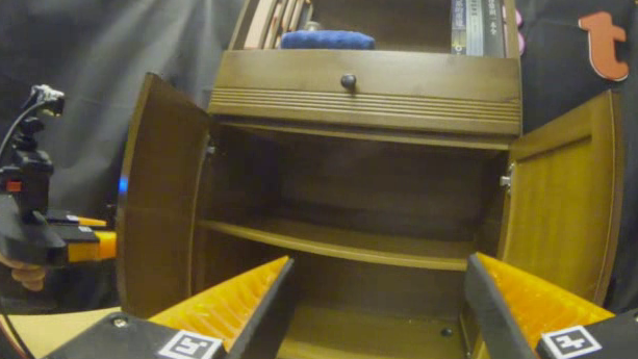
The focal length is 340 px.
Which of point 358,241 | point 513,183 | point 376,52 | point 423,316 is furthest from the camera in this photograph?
point 423,316

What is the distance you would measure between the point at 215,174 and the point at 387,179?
431mm

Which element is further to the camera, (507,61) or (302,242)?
(302,242)

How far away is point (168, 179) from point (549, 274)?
0.521 meters

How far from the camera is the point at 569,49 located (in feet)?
2.384

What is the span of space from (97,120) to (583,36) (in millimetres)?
1434

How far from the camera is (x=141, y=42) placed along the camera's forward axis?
792 millimetres

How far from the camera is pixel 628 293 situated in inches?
24.20

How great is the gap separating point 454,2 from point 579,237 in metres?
0.648

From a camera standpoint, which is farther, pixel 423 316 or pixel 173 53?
pixel 173 53

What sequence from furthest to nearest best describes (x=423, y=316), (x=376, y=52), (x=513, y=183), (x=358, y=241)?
(x=423, y=316) → (x=358, y=241) → (x=376, y=52) → (x=513, y=183)

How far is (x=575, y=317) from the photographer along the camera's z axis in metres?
0.079

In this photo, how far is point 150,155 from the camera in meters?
0.445

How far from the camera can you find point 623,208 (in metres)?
0.640

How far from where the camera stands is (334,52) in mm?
527

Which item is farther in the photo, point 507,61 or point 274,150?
point 274,150

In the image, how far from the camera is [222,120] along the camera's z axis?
1.924 feet

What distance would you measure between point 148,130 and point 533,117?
2.960ft

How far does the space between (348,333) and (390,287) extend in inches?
7.67

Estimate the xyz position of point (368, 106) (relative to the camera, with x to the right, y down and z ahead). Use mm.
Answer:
(76, -126, 494)

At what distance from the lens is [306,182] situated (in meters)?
0.890

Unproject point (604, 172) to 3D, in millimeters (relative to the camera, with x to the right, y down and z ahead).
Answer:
(206, 4, 179)

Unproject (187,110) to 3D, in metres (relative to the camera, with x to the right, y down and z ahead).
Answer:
(-0.220, -0.118, 0.509)
